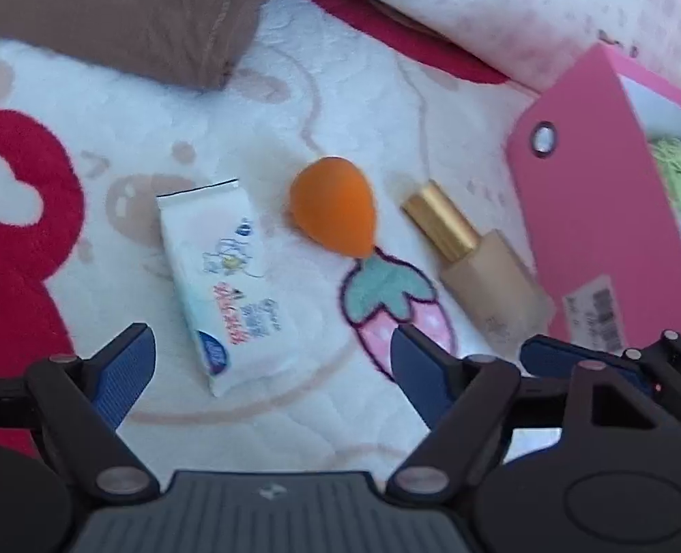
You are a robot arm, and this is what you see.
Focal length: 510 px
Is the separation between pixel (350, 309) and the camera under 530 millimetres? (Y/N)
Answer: Y
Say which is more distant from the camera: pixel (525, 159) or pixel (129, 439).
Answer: pixel (525, 159)
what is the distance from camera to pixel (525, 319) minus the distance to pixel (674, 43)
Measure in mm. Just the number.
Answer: -107
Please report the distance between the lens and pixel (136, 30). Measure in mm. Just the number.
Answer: 213
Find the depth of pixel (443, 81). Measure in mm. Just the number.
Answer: 332
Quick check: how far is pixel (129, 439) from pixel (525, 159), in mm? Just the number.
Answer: 295
